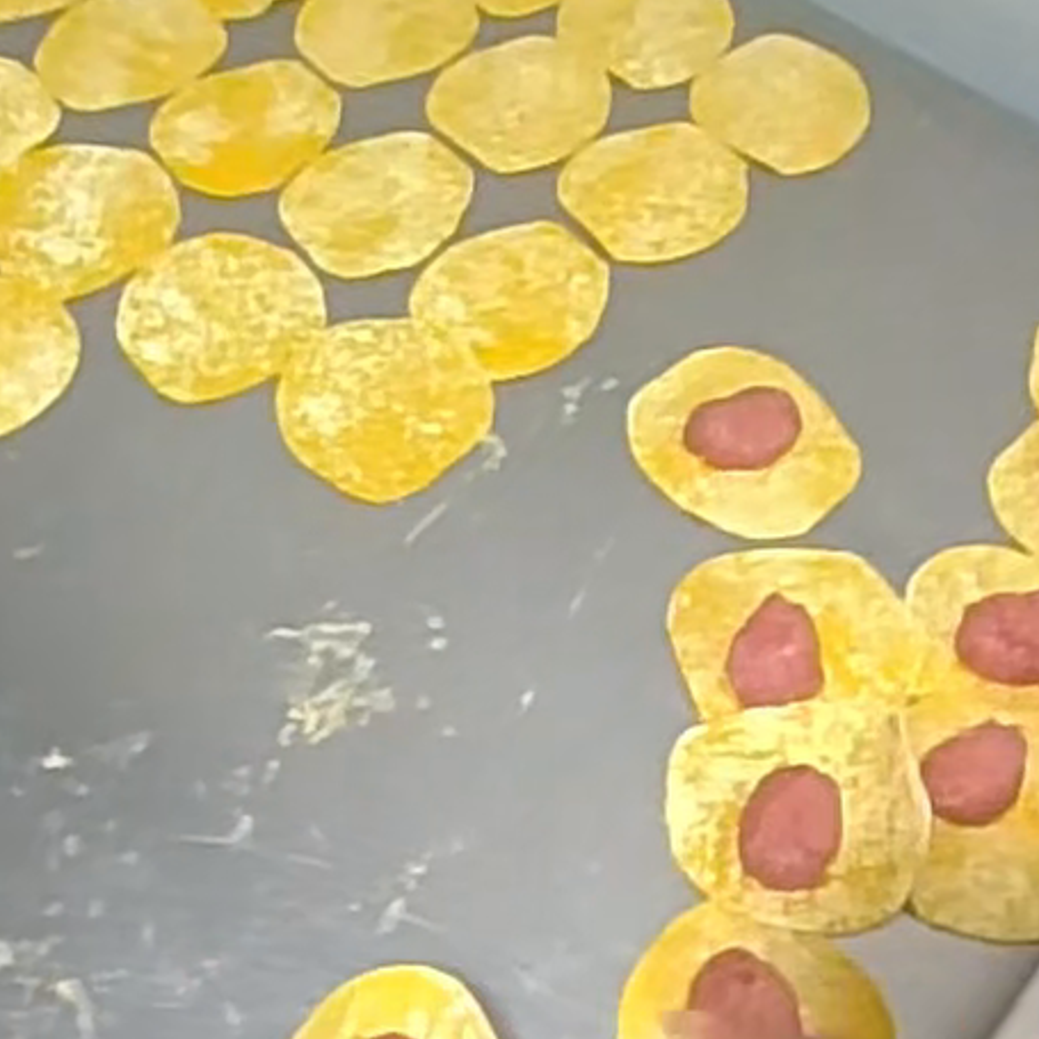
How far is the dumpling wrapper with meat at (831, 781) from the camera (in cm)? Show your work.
Edges: (664, 818), (930, 818)
Physical size ~ 8.9 cm
Size in pixels = 930 - 664 = 266 px
Focal length ~ 1630 px
Distance from the camera = focal length * physical size / size in pixels = 1630 * 8.9 / 266 = 54.5 cm
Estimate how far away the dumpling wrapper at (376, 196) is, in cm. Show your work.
Edges: (277, 203), (469, 203)
Physical size ~ 8.2 cm
Size in pixels = 469 - 277 = 192 px
Distance from the camera = focal length * physical size / size in pixels = 1630 * 8.2 / 192 = 69.6 cm
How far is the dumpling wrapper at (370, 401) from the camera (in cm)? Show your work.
Edges: (275, 412), (494, 412)
Physical size ~ 8.5 cm
Size in pixels = 494 - 275 = 219 px
Distance from the camera = focal length * physical size / size in pixels = 1630 * 8.5 / 219 = 63.3 cm
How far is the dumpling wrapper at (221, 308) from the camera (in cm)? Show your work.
Edges: (116, 315), (328, 315)
Physical size ~ 8.5 cm
Size in pixels = 328 - 116 = 212 px
Distance from the camera = focal length * physical size / size in pixels = 1630 * 8.5 / 212 = 65.4 cm
